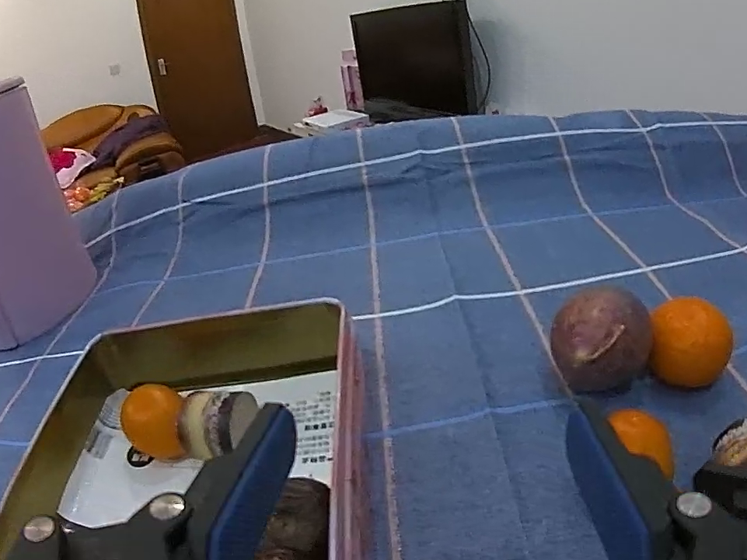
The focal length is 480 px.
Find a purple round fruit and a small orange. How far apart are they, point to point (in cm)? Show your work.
Purple round fruit: at (599, 333), depth ≈ 18.9 cm
Small orange: at (695, 340), depth ≈ 19.2 cm
Gap across the image ≈ 5.1 cm
Depth gap = 19.2 - 18.9 = 0.3 cm
Distance = √(gap across the image² + depth gap²) = √(5.1² + 0.3²) = 5.1 cm
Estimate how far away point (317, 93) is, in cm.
293.2
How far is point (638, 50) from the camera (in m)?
1.086
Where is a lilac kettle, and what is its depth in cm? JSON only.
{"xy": [25, 266], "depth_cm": 29.0}
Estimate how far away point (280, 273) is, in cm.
34.0
